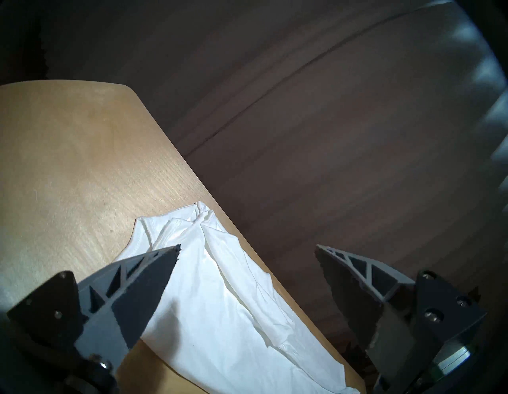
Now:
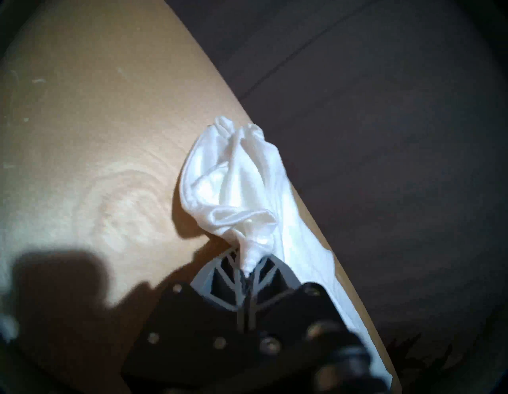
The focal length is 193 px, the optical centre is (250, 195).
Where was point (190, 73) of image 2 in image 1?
[176, 173]
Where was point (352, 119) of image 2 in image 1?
[283, 168]
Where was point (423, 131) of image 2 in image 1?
[337, 172]
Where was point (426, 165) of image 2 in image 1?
[343, 197]
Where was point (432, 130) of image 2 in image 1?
[344, 171]
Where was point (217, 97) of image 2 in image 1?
[192, 186]
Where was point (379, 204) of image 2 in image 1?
[311, 230]
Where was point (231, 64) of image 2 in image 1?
[183, 124]
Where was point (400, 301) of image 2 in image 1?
hidden
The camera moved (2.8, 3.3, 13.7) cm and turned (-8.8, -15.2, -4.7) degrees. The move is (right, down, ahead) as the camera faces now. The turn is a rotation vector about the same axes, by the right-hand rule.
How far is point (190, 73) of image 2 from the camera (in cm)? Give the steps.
Match in image 1: (176, 173)
Lens distortion: too large to triangulate
Estimated depth ≈ 18.4 cm
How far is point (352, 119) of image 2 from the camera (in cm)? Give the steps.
Match in image 1: (283, 168)
Lens distortion: too large to triangulate
Estimated depth ≈ 61.1 cm
